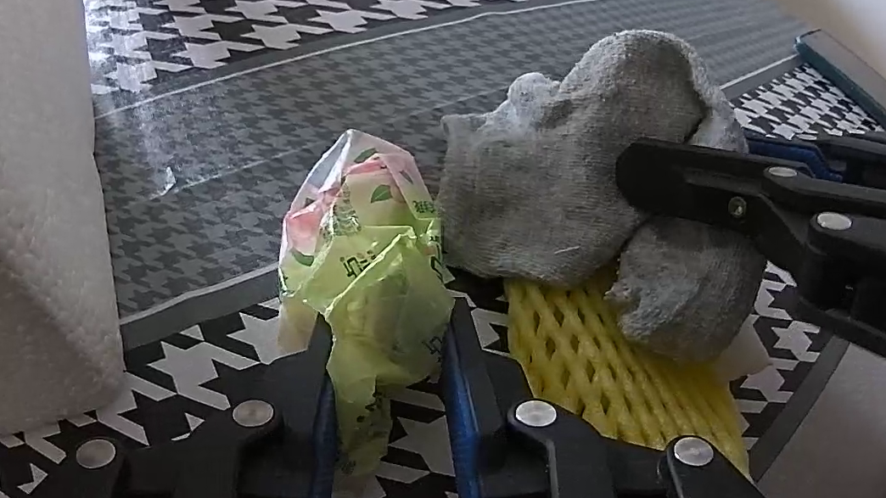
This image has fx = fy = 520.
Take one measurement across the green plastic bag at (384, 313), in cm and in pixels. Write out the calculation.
Physical span ≈ 3.9 cm
Opposite edges: (280, 312), (451, 314)
Apparent span = sqrt((451 - 280)^2 + (314 - 312)^2) = 171 px
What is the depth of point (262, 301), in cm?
14.3
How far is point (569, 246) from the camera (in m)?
0.129
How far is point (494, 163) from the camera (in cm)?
14.9
